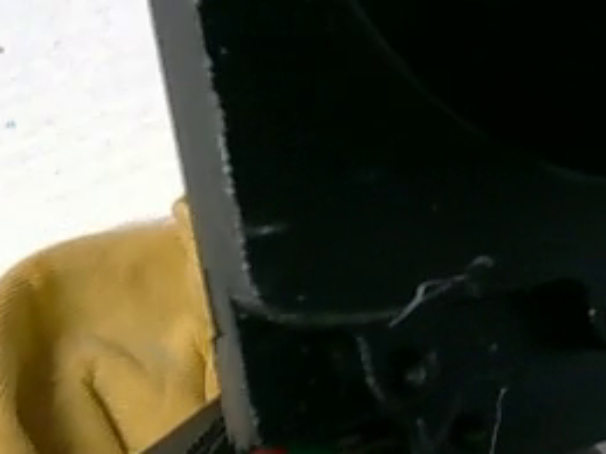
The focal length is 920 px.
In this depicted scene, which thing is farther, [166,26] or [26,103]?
[26,103]

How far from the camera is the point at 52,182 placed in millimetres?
201

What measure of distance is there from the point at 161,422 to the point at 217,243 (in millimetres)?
111

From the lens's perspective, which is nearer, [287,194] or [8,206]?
[287,194]

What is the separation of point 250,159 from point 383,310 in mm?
15

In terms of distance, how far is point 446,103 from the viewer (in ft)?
0.225

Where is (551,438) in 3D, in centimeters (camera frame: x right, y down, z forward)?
(2.1, 1.8, 7.5)

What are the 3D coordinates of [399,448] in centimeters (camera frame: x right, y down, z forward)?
(0.8, 1.8, 7.4)

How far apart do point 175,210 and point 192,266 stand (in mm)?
12

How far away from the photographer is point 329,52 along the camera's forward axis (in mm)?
66

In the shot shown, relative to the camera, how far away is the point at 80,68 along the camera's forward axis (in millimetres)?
206

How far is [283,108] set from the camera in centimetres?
6.5

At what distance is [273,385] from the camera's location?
0.227 ft

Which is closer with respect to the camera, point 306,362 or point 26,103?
point 306,362

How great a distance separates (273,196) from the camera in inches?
2.54

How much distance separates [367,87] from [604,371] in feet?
0.107

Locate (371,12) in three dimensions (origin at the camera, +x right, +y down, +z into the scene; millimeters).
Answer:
(5, -15, 67)

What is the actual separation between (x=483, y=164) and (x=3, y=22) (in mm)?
166

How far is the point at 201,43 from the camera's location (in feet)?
0.211

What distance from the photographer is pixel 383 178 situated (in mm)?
67
